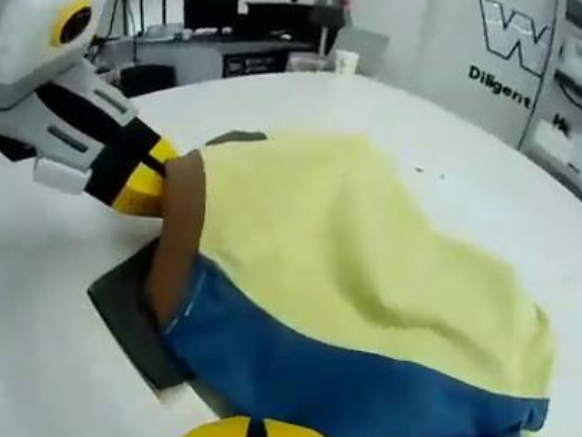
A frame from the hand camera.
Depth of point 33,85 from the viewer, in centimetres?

About 10.4 centimetres

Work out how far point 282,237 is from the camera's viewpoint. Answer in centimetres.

About 16.2 centimetres

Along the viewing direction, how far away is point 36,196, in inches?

About 8.9 inches

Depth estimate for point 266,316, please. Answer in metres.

About 0.147 metres

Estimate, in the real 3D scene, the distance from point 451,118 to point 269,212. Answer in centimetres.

About 75.9 centimetres

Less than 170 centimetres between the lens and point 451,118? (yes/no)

Yes

